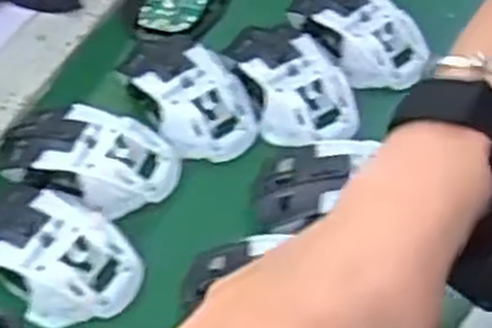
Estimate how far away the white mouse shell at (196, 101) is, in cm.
57.6
